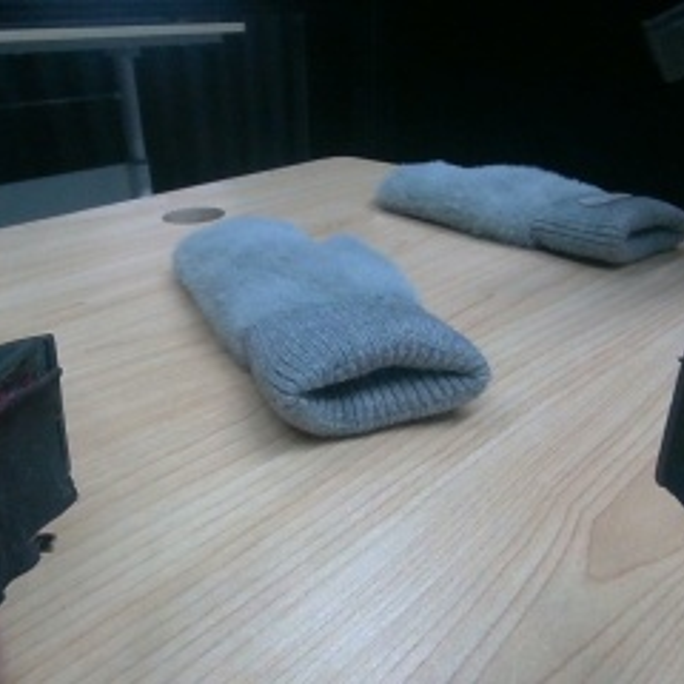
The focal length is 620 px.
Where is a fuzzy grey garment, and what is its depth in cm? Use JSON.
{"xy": [517, 206], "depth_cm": 39.8}
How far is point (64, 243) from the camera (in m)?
0.441
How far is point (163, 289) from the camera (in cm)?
35.7
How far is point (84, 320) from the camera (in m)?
0.322
